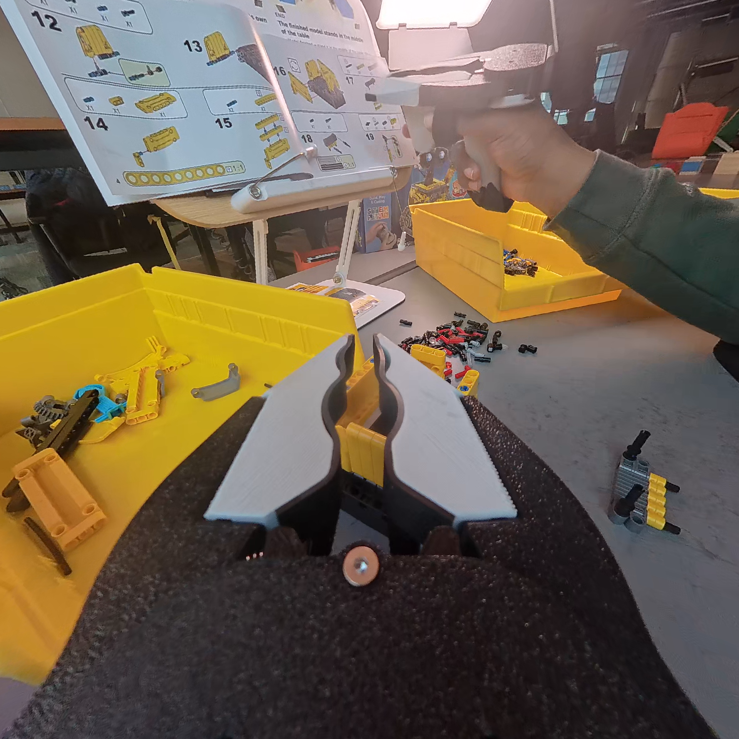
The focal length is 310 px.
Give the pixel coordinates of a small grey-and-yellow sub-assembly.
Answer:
(642,492)

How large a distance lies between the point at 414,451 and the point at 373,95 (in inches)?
14.39

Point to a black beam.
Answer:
[70, 423]

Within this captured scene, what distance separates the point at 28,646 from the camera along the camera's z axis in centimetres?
10.2

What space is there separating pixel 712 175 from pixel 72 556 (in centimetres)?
156.8

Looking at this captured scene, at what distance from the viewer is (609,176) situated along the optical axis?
0.893ft

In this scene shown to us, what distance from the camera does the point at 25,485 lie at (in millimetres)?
211

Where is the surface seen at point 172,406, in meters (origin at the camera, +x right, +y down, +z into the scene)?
(-0.186, 0.035, 0.293)

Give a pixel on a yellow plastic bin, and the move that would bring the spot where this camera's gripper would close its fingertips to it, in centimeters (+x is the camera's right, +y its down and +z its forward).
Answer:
(248, 304), offset (-10.8, -4.3, 12.2)

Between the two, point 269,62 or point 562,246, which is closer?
point 269,62

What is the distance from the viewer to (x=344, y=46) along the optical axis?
1.167ft

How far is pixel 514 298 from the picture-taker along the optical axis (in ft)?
1.17

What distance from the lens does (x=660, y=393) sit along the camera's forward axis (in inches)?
10.67

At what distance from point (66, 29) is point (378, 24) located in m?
0.60

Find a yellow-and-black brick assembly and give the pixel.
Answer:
(361, 452)

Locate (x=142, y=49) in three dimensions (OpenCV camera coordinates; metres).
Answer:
(-0.164, -0.232, 0.224)

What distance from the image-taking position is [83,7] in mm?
203

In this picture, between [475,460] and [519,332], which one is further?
[519,332]

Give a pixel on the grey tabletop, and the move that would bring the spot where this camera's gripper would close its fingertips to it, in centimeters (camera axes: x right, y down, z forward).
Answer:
[580,400], offset (18.4, 4.1, 11.8)

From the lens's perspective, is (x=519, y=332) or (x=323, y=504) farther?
(x=519, y=332)

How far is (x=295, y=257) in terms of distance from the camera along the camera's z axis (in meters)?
2.28

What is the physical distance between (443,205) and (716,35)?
6716 mm
